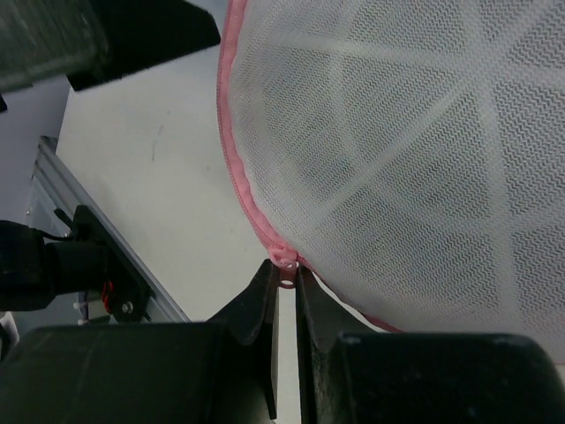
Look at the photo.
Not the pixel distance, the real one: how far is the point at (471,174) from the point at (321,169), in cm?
4.5 cm
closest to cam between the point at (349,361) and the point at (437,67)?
the point at (349,361)
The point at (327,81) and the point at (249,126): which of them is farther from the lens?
the point at (249,126)
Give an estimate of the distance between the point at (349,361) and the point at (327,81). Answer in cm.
9.3 cm
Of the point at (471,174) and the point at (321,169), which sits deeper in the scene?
the point at (321,169)
